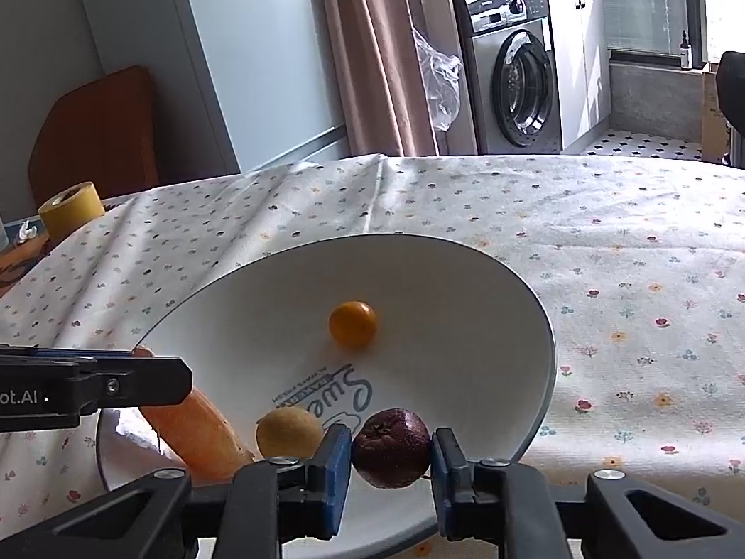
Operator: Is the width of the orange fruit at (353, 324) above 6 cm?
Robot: No.
